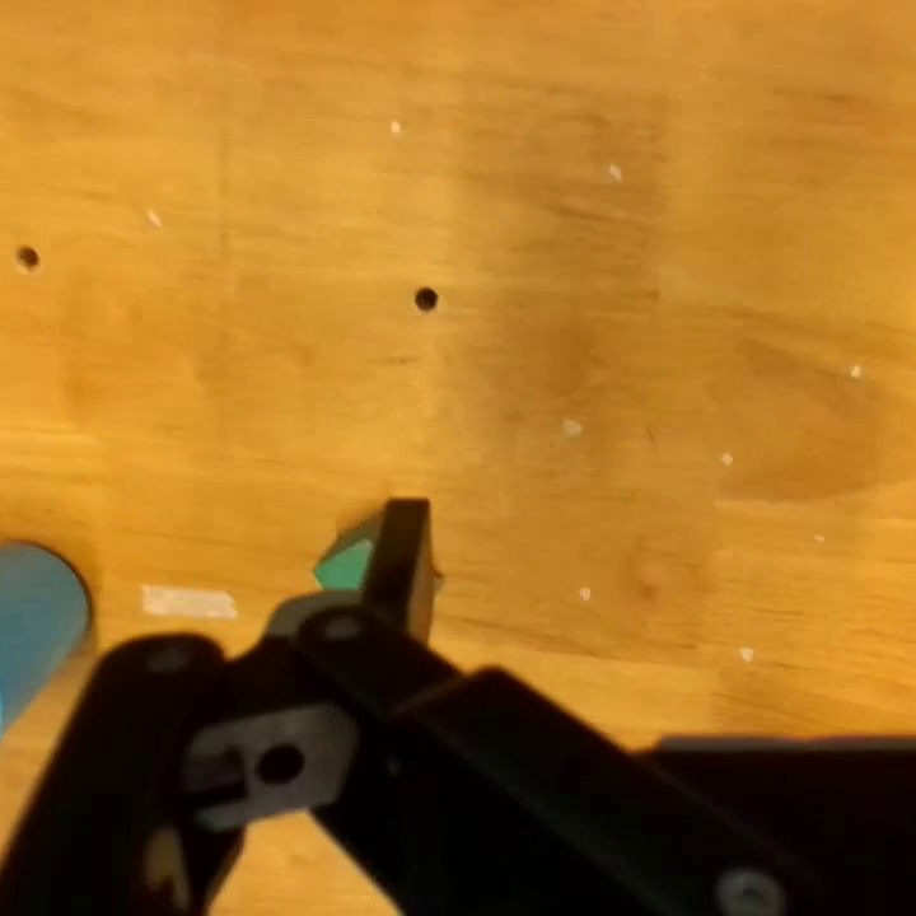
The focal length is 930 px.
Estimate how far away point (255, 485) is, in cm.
38.6
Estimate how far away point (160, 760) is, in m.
0.089
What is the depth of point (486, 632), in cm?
39.3
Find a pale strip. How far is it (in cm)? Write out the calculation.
Position in the image: (188, 601)
Edges: (140, 599), (234, 607)
Apparent span = √((234 − 140)² + (607 − 599)²) = 94 px
Physical span ≈ 4.1 cm
Distance = focal length × physical span ÷ apparent span = 930 × 4.1 ÷ 94 = 40.6 cm
